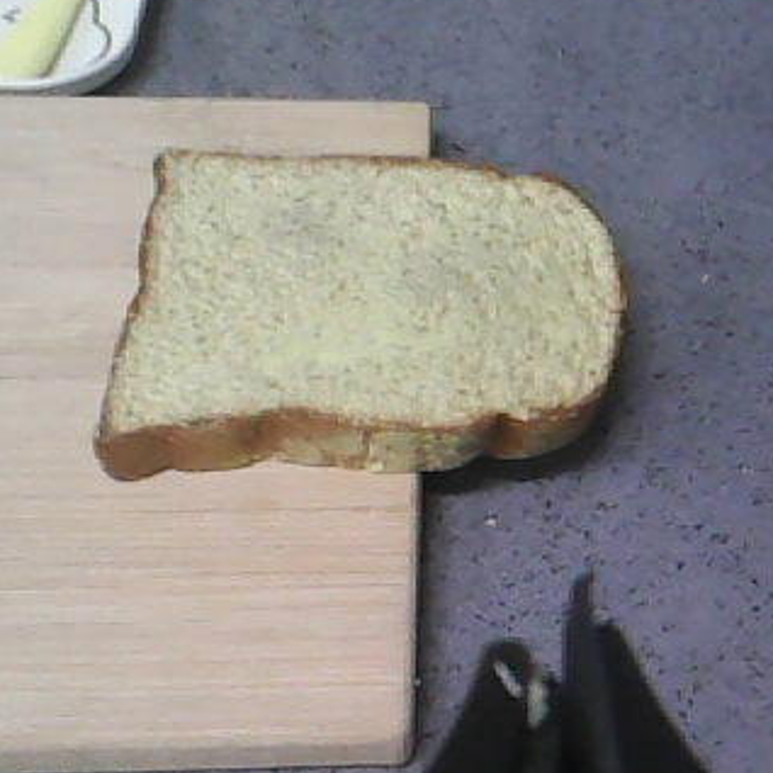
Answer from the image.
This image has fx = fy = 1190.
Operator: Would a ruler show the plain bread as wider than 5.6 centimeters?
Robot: Yep
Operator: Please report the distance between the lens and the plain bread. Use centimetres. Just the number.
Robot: 34.1
